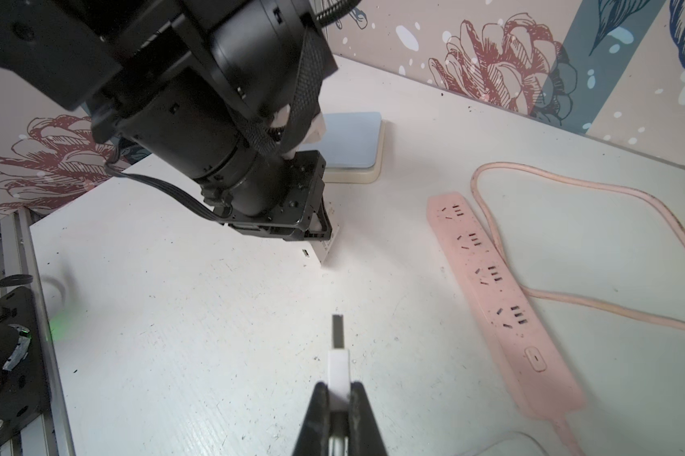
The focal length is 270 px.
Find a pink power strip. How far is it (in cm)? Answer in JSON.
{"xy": [544, 388], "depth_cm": 22.0}
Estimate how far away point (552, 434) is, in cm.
22.4
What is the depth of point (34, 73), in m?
0.108
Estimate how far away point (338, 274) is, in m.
0.336
